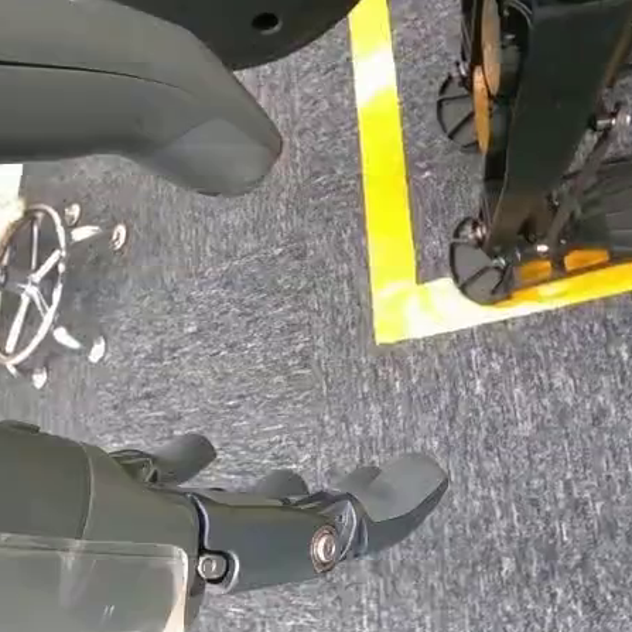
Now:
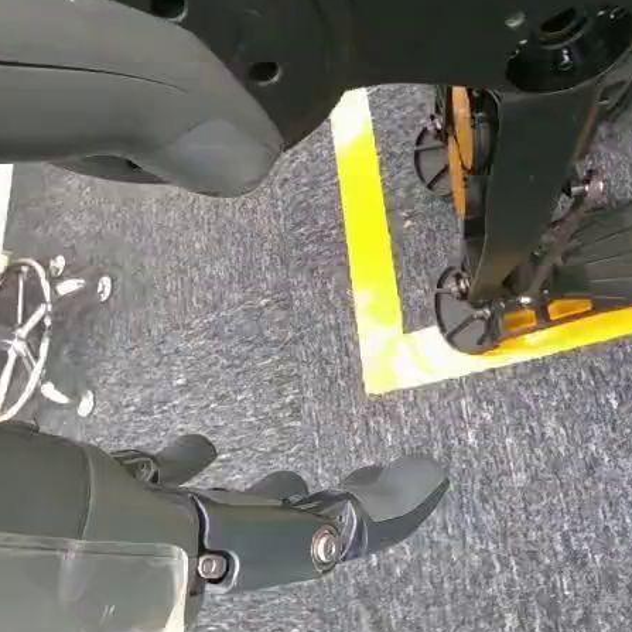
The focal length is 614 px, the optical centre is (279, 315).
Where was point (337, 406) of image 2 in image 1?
[346, 355]
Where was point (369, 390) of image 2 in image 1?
[380, 340]
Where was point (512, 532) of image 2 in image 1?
[515, 479]
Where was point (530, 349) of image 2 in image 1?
[544, 301]
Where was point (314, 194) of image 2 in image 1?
[333, 144]
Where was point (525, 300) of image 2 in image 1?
[541, 249]
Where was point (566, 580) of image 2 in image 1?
[565, 526]
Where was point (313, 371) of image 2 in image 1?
[324, 320]
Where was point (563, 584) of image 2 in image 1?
[562, 530]
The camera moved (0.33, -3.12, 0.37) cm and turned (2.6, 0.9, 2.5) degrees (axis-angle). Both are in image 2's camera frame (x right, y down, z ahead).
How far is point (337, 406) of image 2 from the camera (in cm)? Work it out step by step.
Match in image 1: (346, 355)
Lens distortion: small
With the camera's turn undone = (346, 355) rotated by (-2.6, -0.9, -2.5) degrees = (339, 380)
Parallax in y = 380 - 406 = -26 px
Pixels from centre = 380 - 315 = 65 px
Depth = (focal length * move down - pixels from centre * move ahead) / parallax = (614 * (-3.12) - 65 * 0.37) / (-26) = (-1915.68 - 24.05) / (-26) = -1939.73 / (-26) = 74.6 cm
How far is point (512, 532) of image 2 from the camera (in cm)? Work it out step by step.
Match in image 1: (515, 479)
Lens distortion: small
With the camera's turn undone = (515, 479) rotated by (-2.6, -0.9, -2.5) degrees = (515, 498)
Parallax in y = 498 - 532 = -34 px
Pixels from centre = 498 - 315 = 183 px
Depth = (focal length * move down - pixels from centre * move ahead) / parallax = (614 * (-3.12) - 183 * 0.37) / (-34) = (-1915.68 - 67.71) / (-34) = -1983.39 / (-34) = 58.3 cm
